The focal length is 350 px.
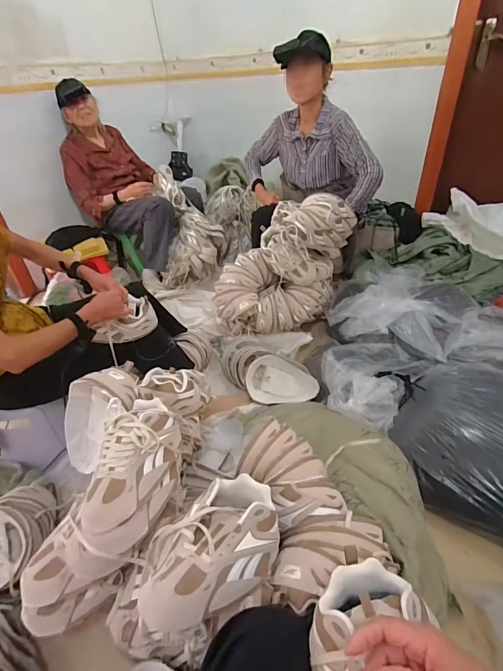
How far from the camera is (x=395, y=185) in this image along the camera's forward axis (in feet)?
5.80

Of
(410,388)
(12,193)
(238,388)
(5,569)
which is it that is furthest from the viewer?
(12,193)

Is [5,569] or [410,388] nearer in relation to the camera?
[5,569]

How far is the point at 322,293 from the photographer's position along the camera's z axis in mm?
1360

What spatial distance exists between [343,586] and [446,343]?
3.120 feet

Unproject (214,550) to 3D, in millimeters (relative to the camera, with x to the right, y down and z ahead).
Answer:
(-53, 308, 507)

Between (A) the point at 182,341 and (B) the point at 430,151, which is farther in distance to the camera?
(B) the point at 430,151

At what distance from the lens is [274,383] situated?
3.870 ft

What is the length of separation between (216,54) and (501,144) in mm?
1536

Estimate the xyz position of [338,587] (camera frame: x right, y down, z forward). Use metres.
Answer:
(0.106, 0.307, 0.429)

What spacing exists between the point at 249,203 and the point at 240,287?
0.74 m

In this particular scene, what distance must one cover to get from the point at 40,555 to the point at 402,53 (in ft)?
6.68

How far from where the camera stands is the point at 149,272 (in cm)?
174.9

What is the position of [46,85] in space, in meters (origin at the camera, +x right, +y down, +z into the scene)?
(-0.916, -1.115, 1.575)

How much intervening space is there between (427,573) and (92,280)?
1039 millimetres

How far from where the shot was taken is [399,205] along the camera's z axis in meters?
1.69

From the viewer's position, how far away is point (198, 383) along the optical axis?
0.83 meters

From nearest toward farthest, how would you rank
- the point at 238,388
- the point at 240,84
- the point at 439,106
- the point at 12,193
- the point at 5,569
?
the point at 5,569 < the point at 238,388 < the point at 439,106 < the point at 12,193 < the point at 240,84

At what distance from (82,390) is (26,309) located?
41.4 cm

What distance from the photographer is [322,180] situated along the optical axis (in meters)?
1.40

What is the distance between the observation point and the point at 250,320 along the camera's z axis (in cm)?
128.3

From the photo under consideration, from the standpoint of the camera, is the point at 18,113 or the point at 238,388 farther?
the point at 18,113

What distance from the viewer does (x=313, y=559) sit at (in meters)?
0.51
